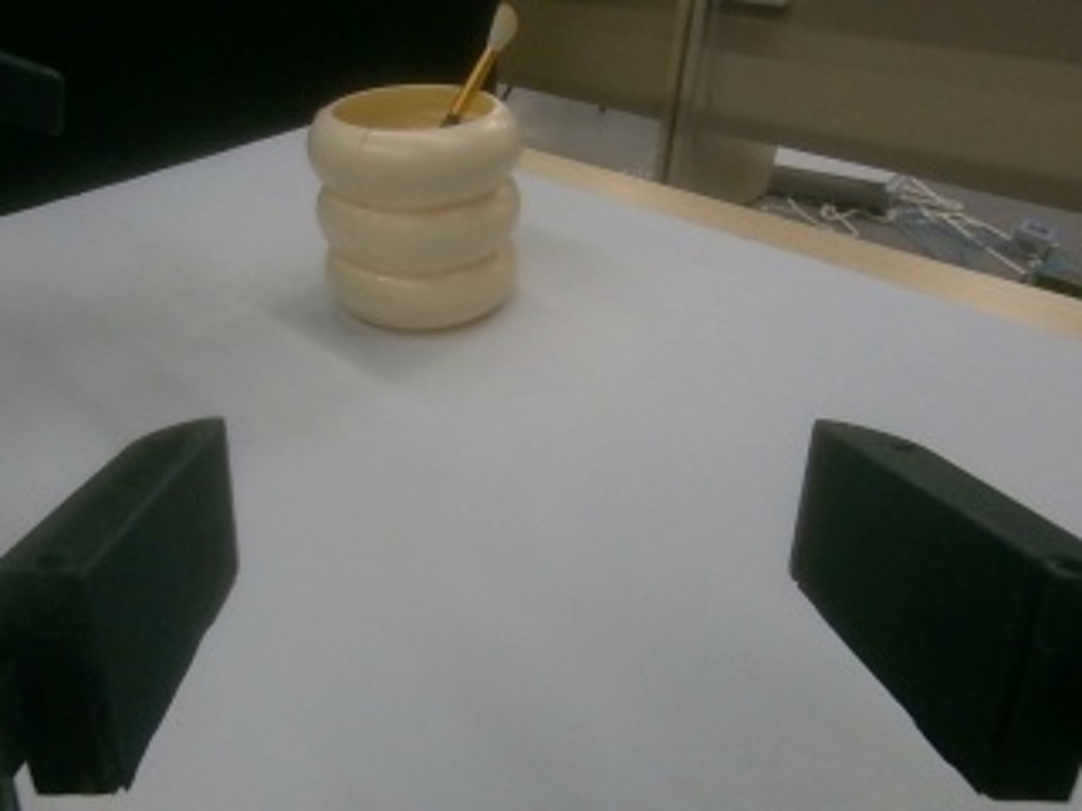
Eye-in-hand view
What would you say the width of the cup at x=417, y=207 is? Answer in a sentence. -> The cup at x=417, y=207 has a width of 95 millimeters.
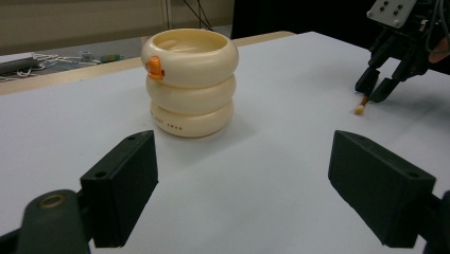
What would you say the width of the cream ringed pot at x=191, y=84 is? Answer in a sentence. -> The cream ringed pot at x=191, y=84 has a width of 94 millimeters.
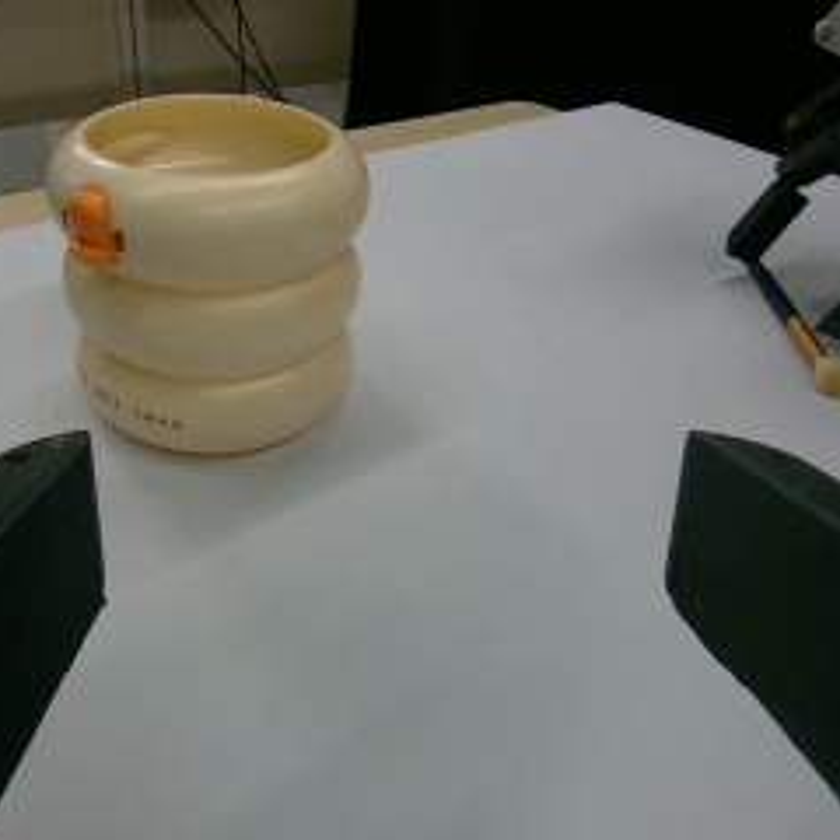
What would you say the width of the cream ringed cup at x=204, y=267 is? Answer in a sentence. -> The cream ringed cup at x=204, y=267 has a width of 95 millimeters.
